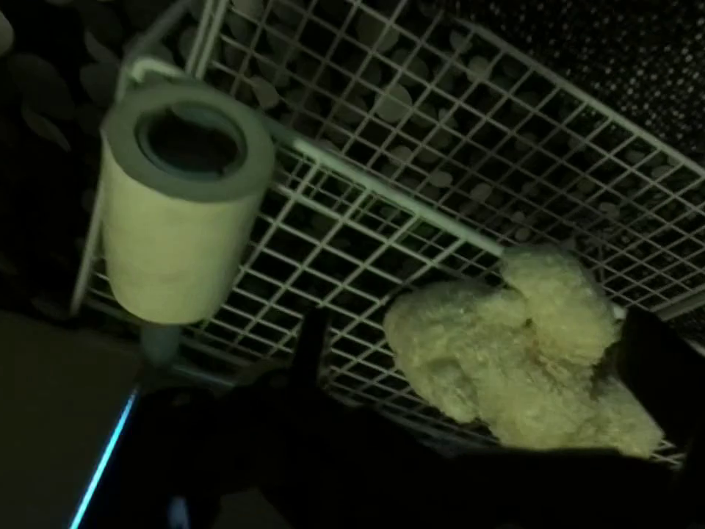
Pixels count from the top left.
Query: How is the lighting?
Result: Very dim, with a greenish tint
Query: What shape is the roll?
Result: A hollow cylinder
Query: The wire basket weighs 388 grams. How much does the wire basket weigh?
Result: 388 grams
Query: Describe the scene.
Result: A white wire basket sits on a dark surface with a pale leaf-like pattern. A pale roll is at the left and a fluffy, whitish bundle is at the right. Dark gripper parts show along the bottom.
Query: Along the viewing direction, how far away is the white paper roll at (172, 250) (cm)?
Result: around 22.7cm
